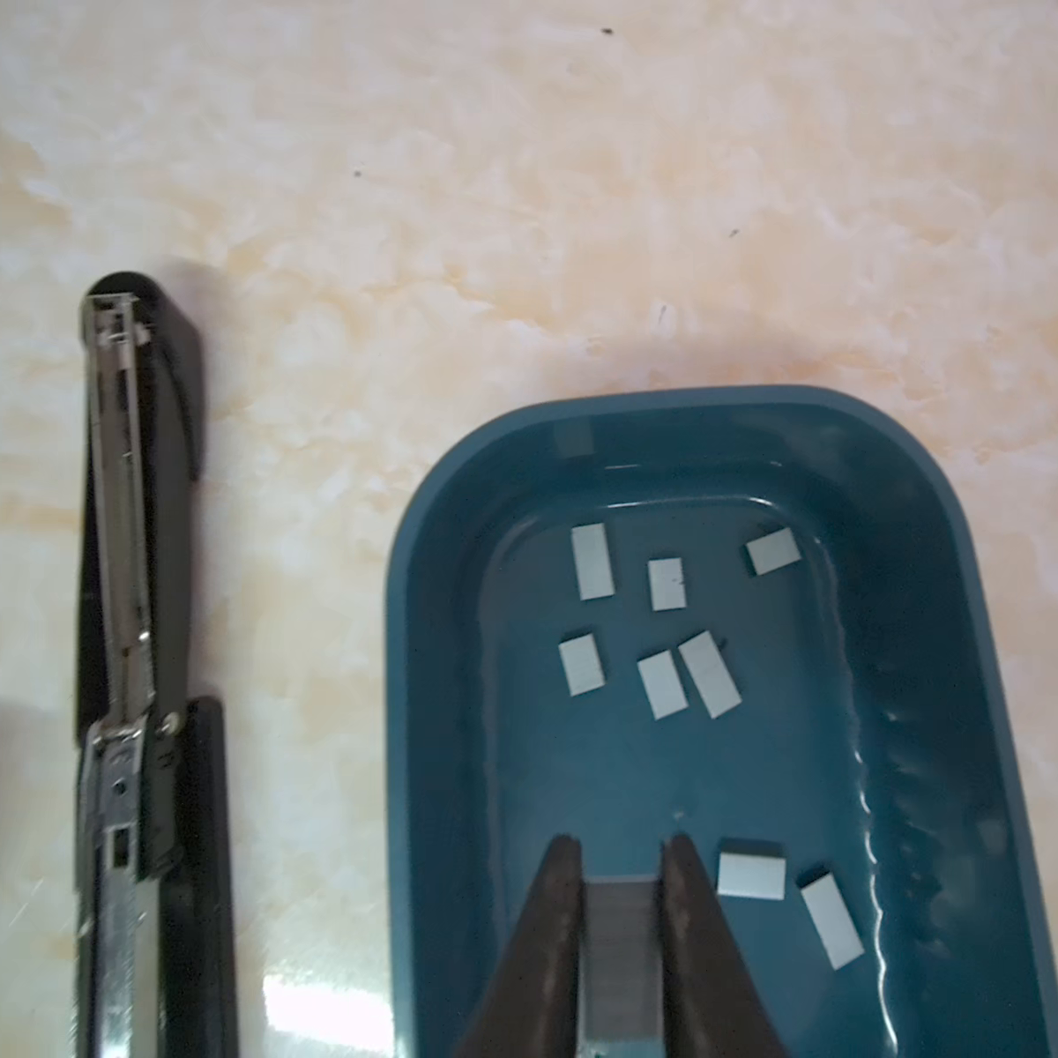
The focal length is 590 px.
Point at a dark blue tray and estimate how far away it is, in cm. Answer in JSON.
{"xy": [860, 762], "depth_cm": 21.4}
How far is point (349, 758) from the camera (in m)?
0.21
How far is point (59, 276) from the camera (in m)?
0.23
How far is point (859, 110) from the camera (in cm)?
27.1
